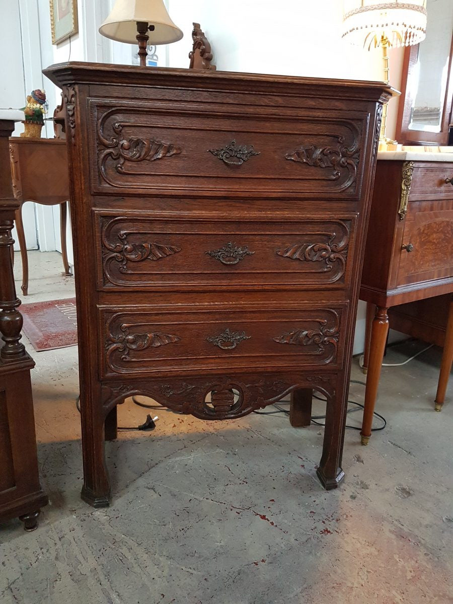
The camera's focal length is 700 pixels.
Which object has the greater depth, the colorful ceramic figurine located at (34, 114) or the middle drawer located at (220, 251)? Probably the colorful ceramic figurine.
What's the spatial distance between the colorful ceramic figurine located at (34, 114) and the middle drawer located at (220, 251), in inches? About 81.8 inches apart.
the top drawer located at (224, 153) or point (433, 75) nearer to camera The top drawer located at (224, 153) is in front.
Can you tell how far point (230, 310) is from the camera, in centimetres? Roughly 171.5 centimetres.
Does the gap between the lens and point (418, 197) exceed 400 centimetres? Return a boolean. False
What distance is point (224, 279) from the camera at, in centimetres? It's 169.1 centimetres away.
